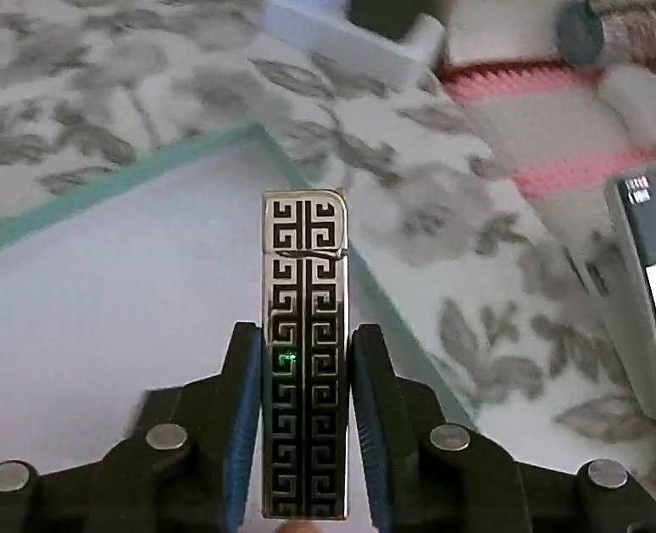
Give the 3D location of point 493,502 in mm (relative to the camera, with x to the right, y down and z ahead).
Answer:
(24, 34, 66)

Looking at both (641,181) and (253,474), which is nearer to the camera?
(253,474)

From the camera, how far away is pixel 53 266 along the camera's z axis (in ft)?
0.76

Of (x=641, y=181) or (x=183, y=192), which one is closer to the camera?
(x=641, y=181)

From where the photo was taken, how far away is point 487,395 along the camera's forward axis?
8.81 inches

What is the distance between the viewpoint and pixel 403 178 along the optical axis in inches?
10.87

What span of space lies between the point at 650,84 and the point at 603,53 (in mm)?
52

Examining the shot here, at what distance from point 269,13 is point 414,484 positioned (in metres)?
0.31

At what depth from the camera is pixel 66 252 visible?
23.6 centimetres

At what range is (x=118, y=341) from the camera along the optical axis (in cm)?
22.0

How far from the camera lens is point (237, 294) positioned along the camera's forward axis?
236 mm

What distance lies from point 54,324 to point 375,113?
211 millimetres

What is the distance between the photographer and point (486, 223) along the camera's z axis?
0.875 feet

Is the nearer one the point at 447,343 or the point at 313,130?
the point at 447,343

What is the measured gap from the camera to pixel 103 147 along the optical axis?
0.27 m

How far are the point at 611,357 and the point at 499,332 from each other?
0.211 feet

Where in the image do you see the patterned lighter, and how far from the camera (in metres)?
(305, 359), 0.116 metres

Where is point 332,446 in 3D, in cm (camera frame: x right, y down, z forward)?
(0.1, 4.1, 11.3)
